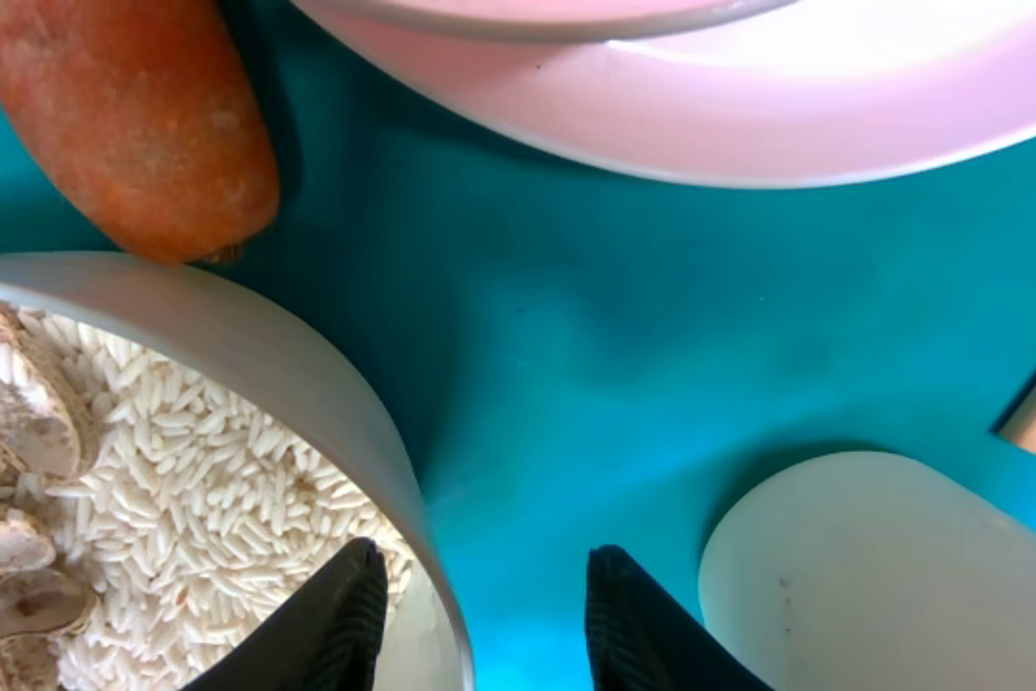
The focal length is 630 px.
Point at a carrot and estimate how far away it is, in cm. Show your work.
Location: (114, 70)
Edge pixels: (31, 152), (240, 63)
Apparent size = sqrt((240 - 31)**2 + (152 - 63)**2) = 227 px
True size ~ 2.7 cm
Depth = focal length * true size / apparent size = 630 * 2.7 / 227 = 7.5 cm
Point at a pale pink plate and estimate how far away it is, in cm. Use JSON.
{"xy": [830, 93], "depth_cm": 8.8}
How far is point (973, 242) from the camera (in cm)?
11.0
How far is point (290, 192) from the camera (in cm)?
10.2
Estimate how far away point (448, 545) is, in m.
0.133
